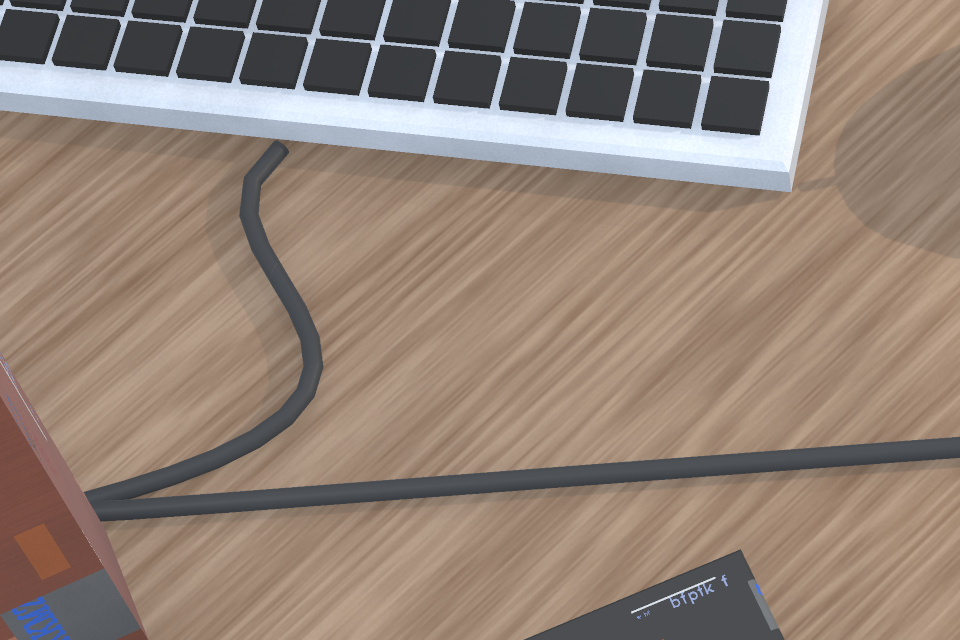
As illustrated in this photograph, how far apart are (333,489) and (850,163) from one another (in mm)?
169

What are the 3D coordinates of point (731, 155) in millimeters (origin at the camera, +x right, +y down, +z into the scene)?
(68, -45, 798)

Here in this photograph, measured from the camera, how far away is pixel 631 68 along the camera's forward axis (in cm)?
81.4

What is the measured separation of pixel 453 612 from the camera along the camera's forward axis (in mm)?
758

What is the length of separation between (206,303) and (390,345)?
55 millimetres

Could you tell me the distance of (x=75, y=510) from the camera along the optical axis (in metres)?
0.717

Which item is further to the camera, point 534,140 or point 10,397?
point 534,140

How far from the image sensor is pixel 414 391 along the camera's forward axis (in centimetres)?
79.2

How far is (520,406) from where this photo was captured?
78.5 cm

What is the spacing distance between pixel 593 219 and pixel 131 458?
14.2 centimetres

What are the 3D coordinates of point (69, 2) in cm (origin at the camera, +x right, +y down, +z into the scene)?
(-12.0, -9.3, 85.9)

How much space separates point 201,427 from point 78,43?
0.127 m

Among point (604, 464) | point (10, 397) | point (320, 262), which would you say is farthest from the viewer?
point (320, 262)

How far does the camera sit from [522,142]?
31.98 inches

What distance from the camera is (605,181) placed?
32.16 inches

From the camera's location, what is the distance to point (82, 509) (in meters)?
0.739

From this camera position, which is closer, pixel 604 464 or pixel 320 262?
pixel 604 464

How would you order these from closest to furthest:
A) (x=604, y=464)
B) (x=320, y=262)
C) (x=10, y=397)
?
(x=10, y=397) → (x=604, y=464) → (x=320, y=262)

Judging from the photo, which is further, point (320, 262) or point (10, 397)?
point (320, 262)

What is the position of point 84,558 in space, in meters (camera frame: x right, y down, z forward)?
(-0.097, 0.058, 0.720)

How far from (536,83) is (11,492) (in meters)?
0.210

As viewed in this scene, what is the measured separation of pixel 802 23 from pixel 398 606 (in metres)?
0.199

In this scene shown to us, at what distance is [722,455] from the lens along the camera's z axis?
2.503ft
